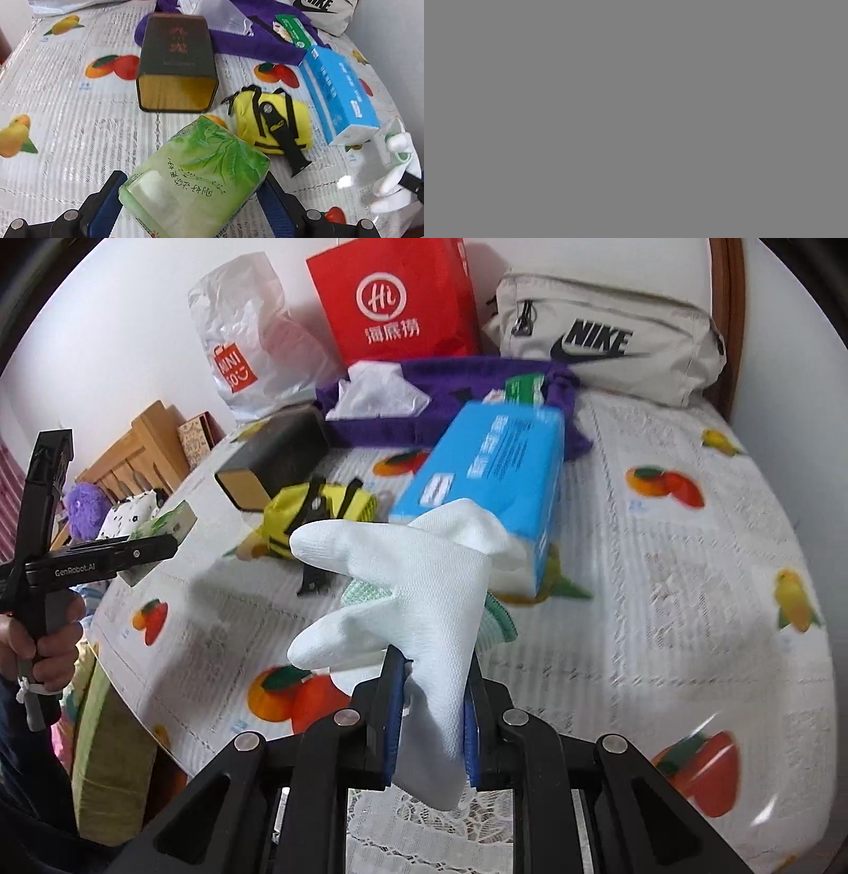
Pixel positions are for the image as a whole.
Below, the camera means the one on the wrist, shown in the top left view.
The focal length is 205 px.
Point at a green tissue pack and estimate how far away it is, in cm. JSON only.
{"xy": [195, 188], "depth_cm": 9.2}
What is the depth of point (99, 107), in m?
0.225
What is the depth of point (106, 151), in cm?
19.8
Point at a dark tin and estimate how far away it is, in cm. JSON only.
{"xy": [177, 65], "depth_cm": 19.0}
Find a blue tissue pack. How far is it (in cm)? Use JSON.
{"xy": [340, 92], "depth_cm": 22.1}
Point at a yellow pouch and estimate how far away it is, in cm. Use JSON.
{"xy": [249, 117], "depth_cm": 21.8}
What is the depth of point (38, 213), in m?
0.147
